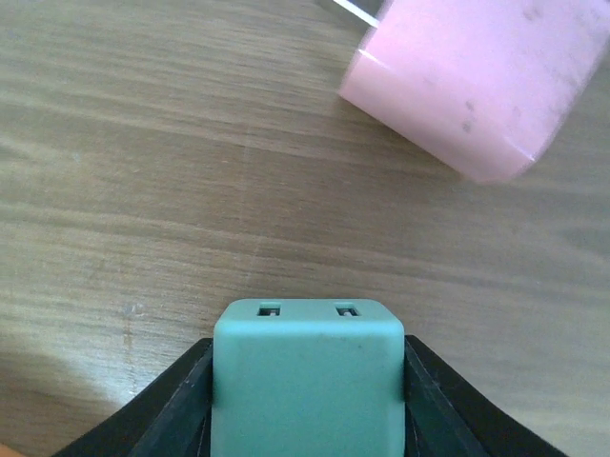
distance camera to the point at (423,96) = 7 centimetres
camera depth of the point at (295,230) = 10 centimetres
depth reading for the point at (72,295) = 10 centimetres
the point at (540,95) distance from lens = 7 centimetres
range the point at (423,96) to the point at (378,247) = 4 centimetres
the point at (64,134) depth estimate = 9 centimetres
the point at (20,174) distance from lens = 9 centimetres
